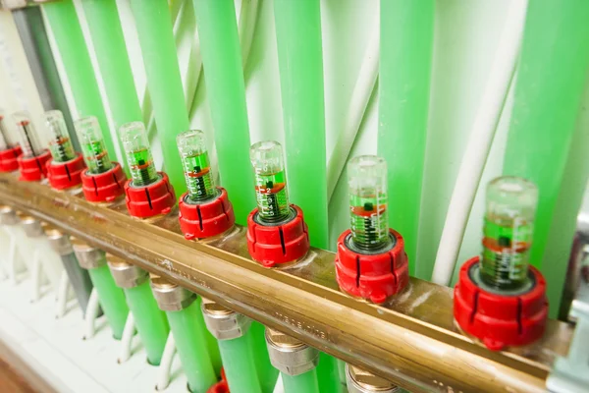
Q1. The red valve cap at 500,310 — depth? Report lengths in centimetres. Use a full sentence.
A1. The estimated depth of the red valve cap at 500,310 from the camera is 21.2 centimeters.

Q2. Which is the far one, the green flexible tubing at 148,320 or the white plastic conduit at 354,110? Use a full sentence.
A2. Checking the green flexible tubing at 148,320 against the white plastic conduit at 354,110, the farther from the camera turns out to be the green flexible tubing.

Q3. How far from the white plastic conduit at 354,110 is the green flexible tubing at 148,320? Report lengths in centimetres. Use a full sentence.
A3. Taking depth into account, the green flexible tubing at 148,320 and the white plastic conduit at 354,110 are 19.9 centimeters apart.

